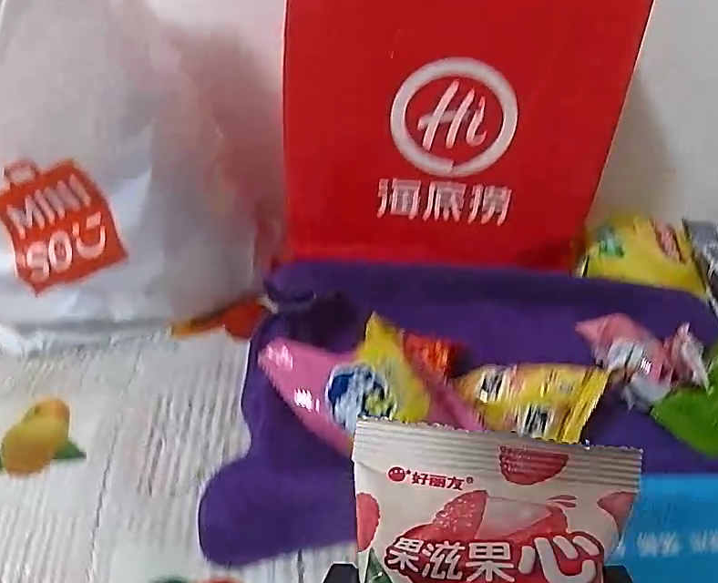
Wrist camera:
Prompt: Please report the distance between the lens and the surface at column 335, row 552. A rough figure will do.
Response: I'd say 27 cm.

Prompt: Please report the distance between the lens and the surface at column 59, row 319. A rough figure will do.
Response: I'd say 39 cm.

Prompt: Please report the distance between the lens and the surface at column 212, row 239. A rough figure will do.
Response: I'd say 40 cm.

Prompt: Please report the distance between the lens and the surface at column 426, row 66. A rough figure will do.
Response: I'd say 35 cm.

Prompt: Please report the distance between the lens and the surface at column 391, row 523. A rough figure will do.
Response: I'd say 11 cm.

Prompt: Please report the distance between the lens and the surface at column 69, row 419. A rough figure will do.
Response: I'd say 35 cm.

